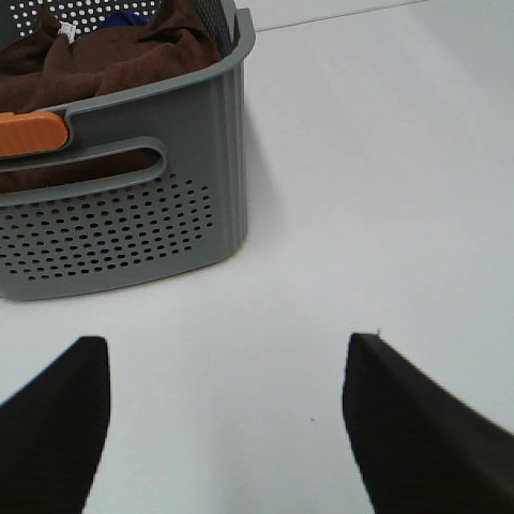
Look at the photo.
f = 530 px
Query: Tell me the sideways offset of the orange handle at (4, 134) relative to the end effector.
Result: Best guess: 12 cm to the left.
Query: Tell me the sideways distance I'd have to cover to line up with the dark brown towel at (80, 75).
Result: Maybe 11 cm to the left.
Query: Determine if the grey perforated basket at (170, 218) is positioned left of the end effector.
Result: yep
